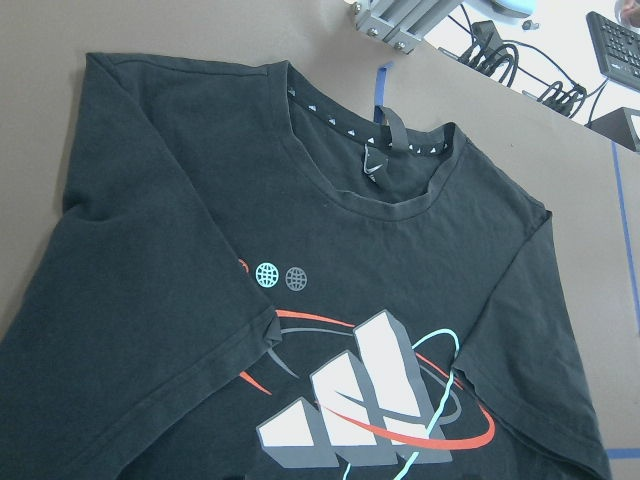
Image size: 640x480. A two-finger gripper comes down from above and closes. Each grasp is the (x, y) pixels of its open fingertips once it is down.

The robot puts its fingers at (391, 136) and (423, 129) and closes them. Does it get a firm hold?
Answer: No

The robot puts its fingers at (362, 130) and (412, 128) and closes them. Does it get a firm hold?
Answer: Yes

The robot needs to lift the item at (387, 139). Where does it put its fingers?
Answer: [[368, 140], [410, 130]]

